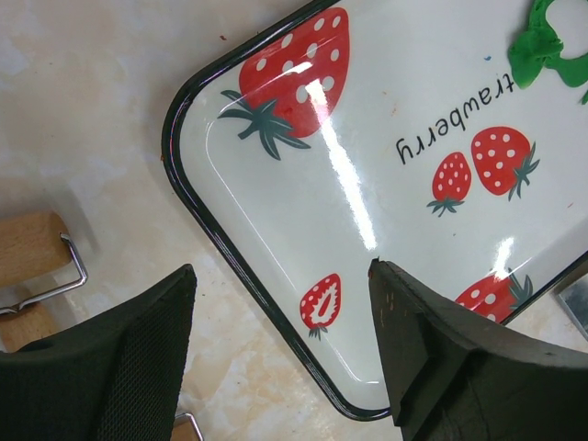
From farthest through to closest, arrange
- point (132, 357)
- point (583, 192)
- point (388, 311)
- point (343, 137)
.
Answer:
1. point (583, 192)
2. point (343, 137)
3. point (388, 311)
4. point (132, 357)

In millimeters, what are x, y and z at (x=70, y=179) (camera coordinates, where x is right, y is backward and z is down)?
(-108, -189, -20)

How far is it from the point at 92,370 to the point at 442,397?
0.226 feet

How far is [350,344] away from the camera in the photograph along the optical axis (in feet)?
0.888

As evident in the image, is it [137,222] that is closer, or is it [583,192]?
[137,222]

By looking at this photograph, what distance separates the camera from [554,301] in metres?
0.336

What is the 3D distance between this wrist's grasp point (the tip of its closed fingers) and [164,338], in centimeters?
5.6

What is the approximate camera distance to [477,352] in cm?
7.5

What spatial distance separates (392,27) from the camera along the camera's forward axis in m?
0.221

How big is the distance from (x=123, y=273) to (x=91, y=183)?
50 mm

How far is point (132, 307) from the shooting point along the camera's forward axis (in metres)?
0.099

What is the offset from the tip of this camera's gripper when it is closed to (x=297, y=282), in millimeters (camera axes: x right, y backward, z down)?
(4, -95, 19)

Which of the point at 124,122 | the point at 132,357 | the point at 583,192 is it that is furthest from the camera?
the point at 583,192

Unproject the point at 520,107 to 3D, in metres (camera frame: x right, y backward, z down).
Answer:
(0.152, -0.266, -0.075)

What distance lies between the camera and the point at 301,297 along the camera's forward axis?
0.813ft

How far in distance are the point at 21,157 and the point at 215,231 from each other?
0.318 feet

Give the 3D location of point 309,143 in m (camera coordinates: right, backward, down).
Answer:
(0.008, -0.224, -0.043)

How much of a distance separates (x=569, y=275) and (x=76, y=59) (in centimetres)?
38.3

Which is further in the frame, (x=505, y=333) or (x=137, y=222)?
(x=137, y=222)

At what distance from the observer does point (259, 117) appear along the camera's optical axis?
0.210m

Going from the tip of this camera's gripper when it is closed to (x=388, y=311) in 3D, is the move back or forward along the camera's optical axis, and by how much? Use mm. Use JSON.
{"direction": "back", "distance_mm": 23}

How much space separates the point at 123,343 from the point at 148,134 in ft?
0.464

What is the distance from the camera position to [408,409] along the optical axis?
0.344 ft

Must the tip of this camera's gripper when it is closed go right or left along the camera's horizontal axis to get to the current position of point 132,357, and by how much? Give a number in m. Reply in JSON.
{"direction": "left", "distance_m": 0.032}

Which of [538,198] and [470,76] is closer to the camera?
[470,76]

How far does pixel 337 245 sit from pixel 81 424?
0.196m

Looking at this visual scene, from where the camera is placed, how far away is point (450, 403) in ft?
0.263
